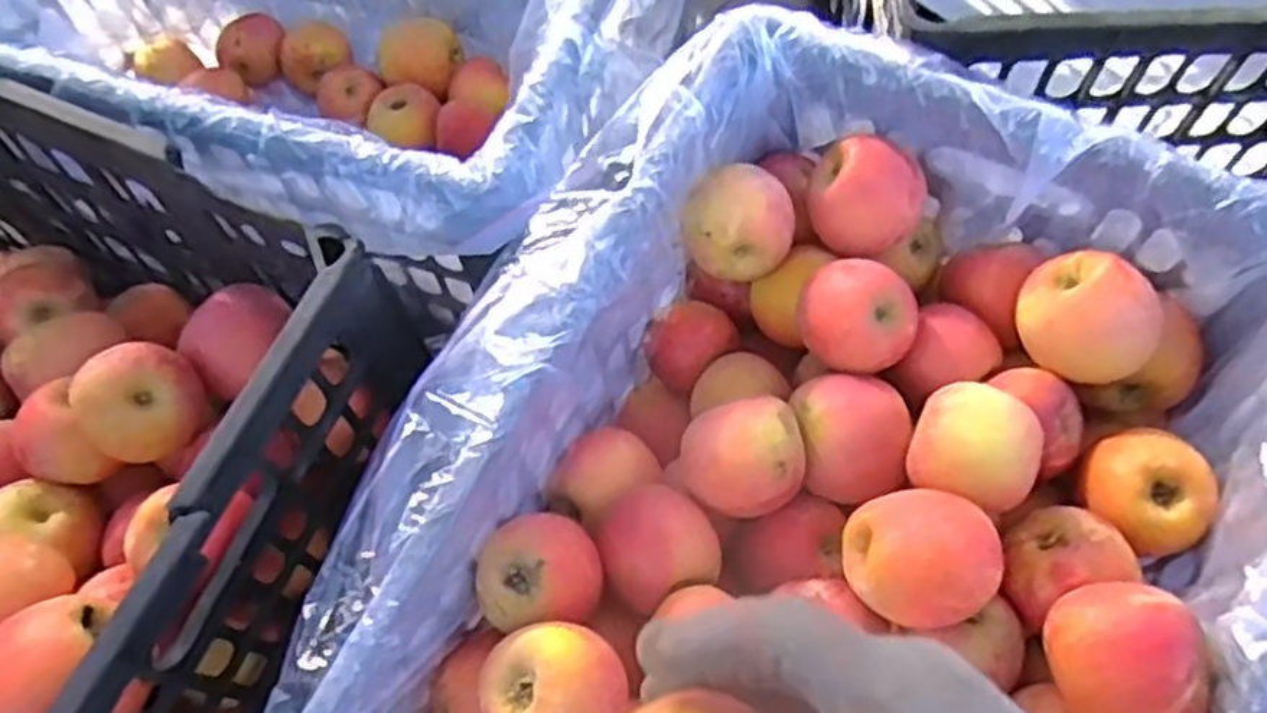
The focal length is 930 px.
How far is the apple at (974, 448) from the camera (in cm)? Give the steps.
Edges: (915, 424), (1040, 470)
Physical size ≈ 6.4 cm
Size in the image = √((1040 − 915)² + (470 − 424)²) = 133 px
Depth = focal length × physical size ÷ size in the image = 930 × 6.4 ÷ 133 = 44.8 cm
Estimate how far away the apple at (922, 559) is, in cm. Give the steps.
Edges: (842, 561), (1004, 561)
Physical size ≈ 7.4 cm
Size in the image = 1004 − 842 = 162 px
Depth = focal length × physical size ÷ size in the image = 930 × 7.4 ÷ 162 = 42.5 cm
